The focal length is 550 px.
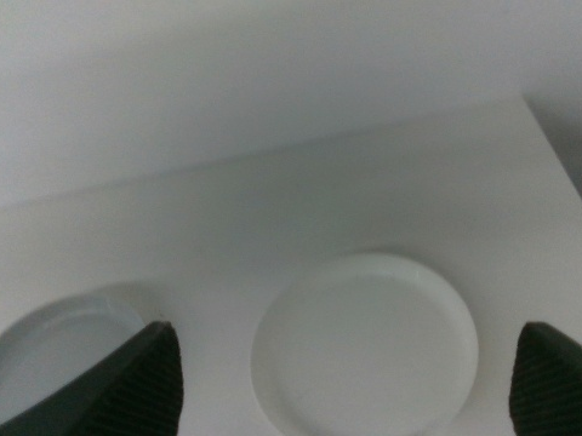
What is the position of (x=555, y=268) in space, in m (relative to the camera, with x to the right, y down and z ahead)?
(0.227, 0.043, 0.463)

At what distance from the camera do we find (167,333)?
0.110m

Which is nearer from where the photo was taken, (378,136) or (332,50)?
(332,50)

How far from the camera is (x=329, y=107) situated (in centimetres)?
63.6

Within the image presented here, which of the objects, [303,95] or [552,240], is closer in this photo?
[552,240]

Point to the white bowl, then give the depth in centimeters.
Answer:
(366,345), 45.6 centimeters

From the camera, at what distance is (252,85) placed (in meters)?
0.610

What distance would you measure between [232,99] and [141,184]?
0.155 meters

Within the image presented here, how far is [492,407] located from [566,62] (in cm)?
40.2

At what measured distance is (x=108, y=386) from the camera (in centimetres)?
8.9

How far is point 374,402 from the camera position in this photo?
0.424 meters

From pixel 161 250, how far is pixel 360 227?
21.5 cm

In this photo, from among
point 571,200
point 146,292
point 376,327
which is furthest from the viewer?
point 146,292

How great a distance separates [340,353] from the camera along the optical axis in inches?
18.02

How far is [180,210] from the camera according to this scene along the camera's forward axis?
629 millimetres

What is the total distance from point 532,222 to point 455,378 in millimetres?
175

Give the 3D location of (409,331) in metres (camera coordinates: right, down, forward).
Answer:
(0.099, 0.095, 0.455)

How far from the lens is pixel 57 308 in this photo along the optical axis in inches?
22.22
